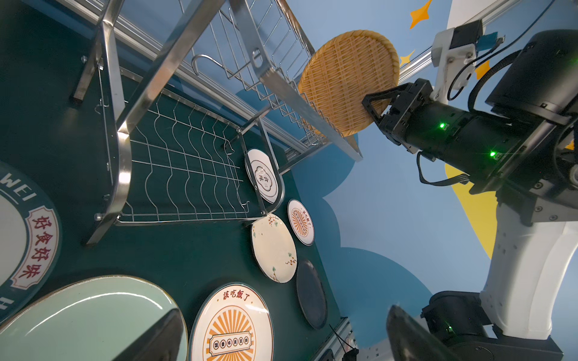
<question>Estimate how far the woven orange plate at (354, 66) sits to the left or right of the gripper tips. Answer in mm.</question>
<answer>right: 118 millimetres</answer>
<question>How far is it, along the gripper's heading, from the fingertips to the woven orange plate at (354, 66) in mm?</question>
<answer>337 millimetres</answer>
